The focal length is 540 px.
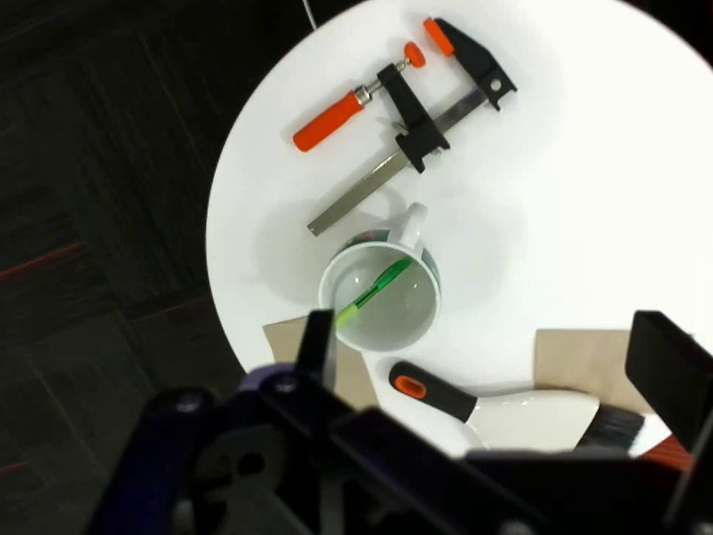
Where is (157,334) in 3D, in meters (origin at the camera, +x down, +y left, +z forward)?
(0.185, 0.547, 1.524)

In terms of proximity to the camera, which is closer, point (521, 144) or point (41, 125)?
point (521, 144)

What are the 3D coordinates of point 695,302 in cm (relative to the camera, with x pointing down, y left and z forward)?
(3.8, -37.1, 58.1)

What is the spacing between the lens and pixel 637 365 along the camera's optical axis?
0.15 metres

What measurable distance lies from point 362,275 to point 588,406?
0.30 metres

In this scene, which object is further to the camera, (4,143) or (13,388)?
(13,388)

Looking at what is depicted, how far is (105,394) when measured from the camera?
1.62m

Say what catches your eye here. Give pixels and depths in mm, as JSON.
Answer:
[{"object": "pen", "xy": [385, 278], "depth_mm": 569}, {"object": "orange-and-black clamp", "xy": [422, 138], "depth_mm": 542}, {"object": "mug", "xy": [405, 319], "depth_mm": 568}]

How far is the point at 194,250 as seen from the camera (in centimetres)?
142.1

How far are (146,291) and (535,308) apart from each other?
1.17 meters

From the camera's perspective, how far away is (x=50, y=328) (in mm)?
1565

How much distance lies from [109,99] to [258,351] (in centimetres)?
94.3

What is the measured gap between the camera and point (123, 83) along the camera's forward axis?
4.261 feet

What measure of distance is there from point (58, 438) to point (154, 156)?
96.7cm

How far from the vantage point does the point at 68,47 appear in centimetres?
128.9

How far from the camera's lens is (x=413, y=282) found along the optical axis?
1.928 ft

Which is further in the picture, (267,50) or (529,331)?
(267,50)

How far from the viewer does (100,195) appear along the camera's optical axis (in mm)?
1406
